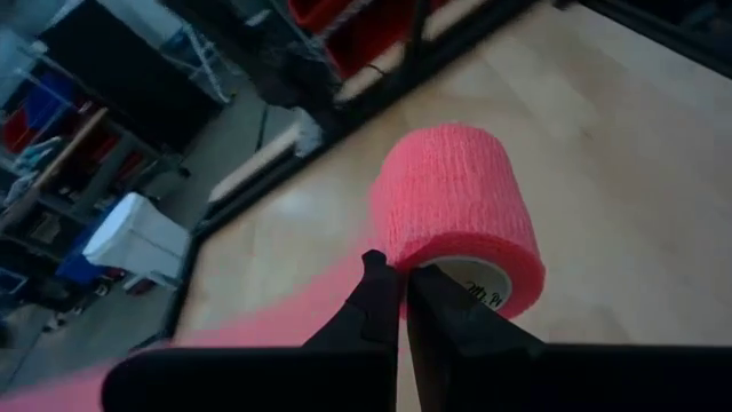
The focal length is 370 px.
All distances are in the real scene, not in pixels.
A straight line from the spot at (395,309) to the spot at (129,71) would be 192.3 inches long.
A straight line from the spot at (628,140) to the spot at (113,198) would be 161.5 inches long.
A straight line from the spot at (495,331) to the spot at (237,53) would be 19.8 inches long.
The camera sees the spot at (129,71) at a depth of 155.3 inches.
Of the spot at (113,198) and the spot at (628,140), the one farther from the camera is the spot at (113,198).
The spot at (495,331) has a depth from the camera of 2.5 inches.
Depth comparison of the spot at (85,188) and the spot at (395,309): the farther is the spot at (85,188).
